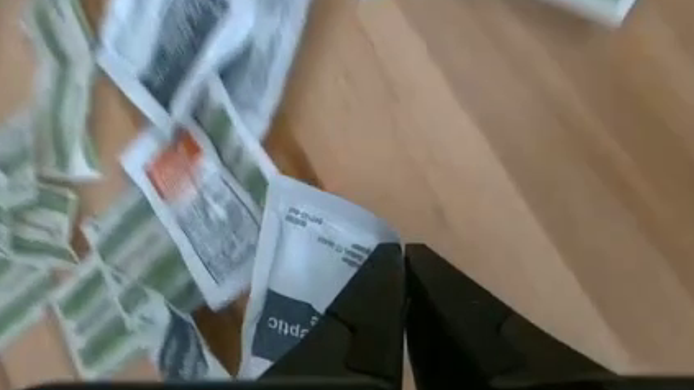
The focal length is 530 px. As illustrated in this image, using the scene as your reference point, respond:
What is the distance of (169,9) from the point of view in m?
0.158

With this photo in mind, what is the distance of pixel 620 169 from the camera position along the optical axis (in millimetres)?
115

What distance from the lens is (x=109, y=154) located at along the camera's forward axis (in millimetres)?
184

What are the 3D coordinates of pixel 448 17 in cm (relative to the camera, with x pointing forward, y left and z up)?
(12.6, -2.5, 4.3)

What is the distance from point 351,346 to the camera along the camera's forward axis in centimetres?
6.5

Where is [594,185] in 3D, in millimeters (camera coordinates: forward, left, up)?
(117, -55, 2)

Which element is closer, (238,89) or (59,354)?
(238,89)

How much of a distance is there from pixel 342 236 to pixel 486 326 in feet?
0.258

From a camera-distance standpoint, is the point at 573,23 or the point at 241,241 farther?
the point at 241,241

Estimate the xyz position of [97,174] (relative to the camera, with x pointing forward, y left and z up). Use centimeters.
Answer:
(18.8, 8.8, 0.7)

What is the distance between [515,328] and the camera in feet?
0.225

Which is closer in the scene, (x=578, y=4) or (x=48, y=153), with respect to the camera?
(x=578, y=4)

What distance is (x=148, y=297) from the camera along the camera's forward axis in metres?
0.180

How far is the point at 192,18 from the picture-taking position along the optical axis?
15.4cm

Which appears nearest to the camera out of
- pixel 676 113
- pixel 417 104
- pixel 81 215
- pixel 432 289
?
pixel 432 289

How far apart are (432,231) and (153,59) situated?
10.0 cm

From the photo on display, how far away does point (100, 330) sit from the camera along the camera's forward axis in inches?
7.68

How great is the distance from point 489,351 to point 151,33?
0.143 meters

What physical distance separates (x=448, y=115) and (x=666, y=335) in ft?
0.226

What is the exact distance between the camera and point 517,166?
12.4 cm

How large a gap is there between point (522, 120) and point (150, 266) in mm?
126

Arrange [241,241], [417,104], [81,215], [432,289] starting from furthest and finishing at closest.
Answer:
1. [81,215]
2. [241,241]
3. [417,104]
4. [432,289]

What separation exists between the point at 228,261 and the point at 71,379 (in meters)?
0.102
